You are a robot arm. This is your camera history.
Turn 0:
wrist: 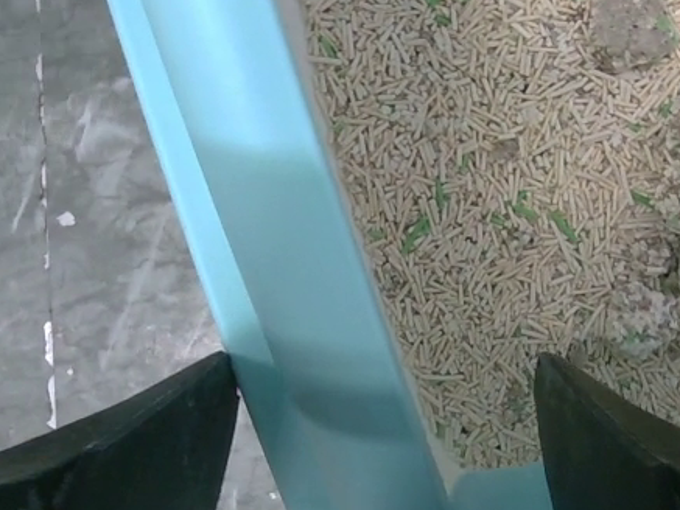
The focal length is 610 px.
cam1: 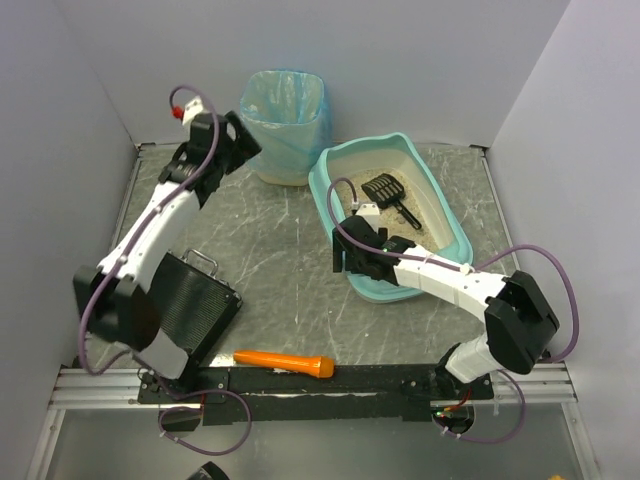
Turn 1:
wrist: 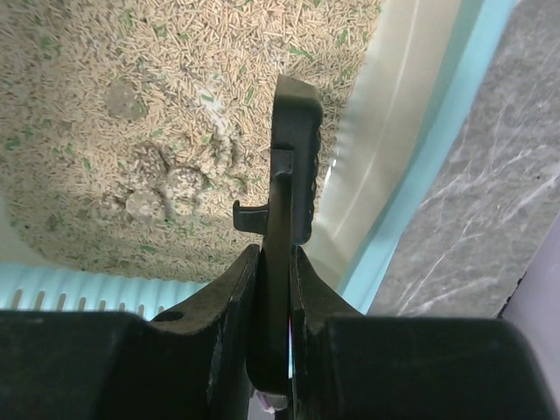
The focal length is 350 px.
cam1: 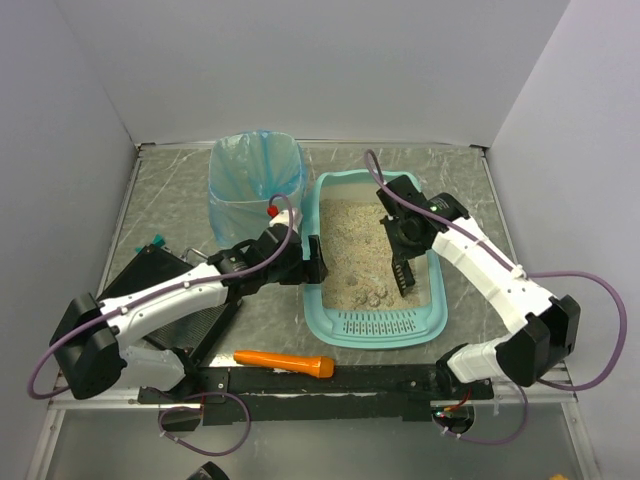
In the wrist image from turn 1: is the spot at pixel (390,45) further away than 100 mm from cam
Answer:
Yes.
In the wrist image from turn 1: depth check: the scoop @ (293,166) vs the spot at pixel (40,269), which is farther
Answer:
The spot at pixel (40,269).
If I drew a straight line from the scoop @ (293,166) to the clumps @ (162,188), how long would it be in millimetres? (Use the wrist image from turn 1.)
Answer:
About 157 mm.
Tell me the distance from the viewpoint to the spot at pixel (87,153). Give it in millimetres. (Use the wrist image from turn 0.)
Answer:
About 246 mm.
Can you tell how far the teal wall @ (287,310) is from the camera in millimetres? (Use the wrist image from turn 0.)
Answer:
About 111 mm.
